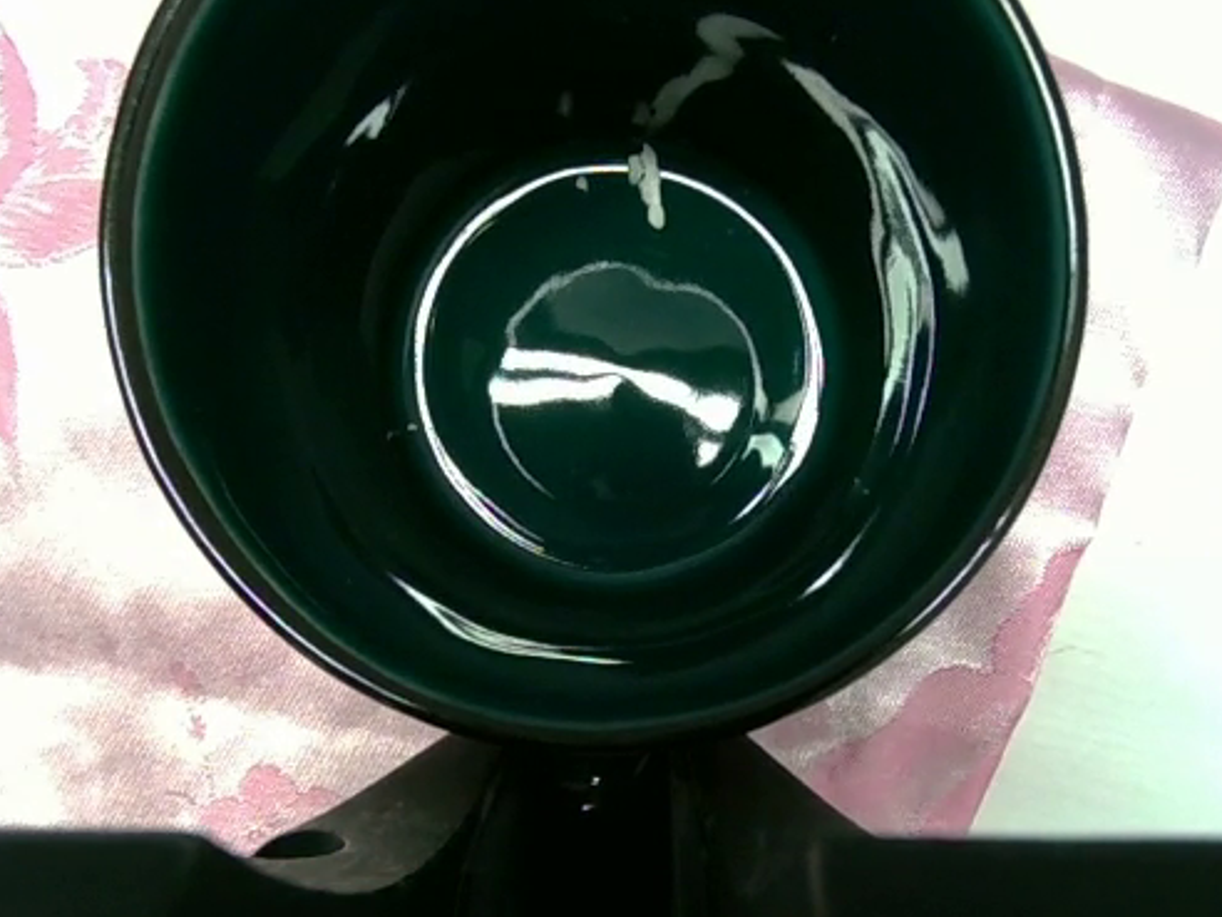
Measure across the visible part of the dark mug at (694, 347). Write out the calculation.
Actual size ≈ 8.6 cm
Edges: (115, 347), (1076, 347)
Size in the image = 1076 − 115 = 961 px
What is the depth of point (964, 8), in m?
0.086
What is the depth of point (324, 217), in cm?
10.9
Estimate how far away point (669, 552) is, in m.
0.127
